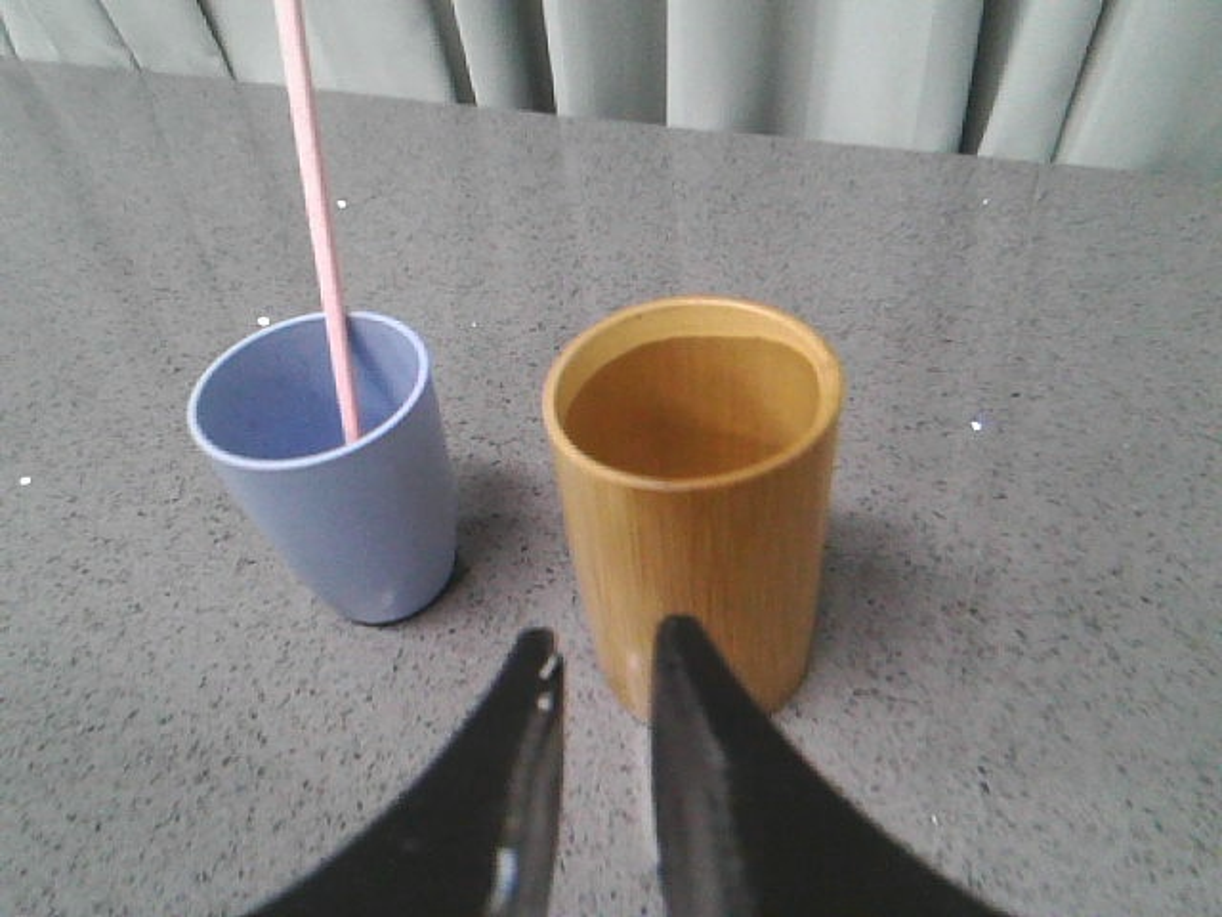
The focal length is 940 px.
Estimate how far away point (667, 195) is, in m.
0.57
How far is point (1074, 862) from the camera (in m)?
0.28
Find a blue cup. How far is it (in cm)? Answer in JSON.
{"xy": [358, 514], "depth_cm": 30.5}
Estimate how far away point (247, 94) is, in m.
0.73
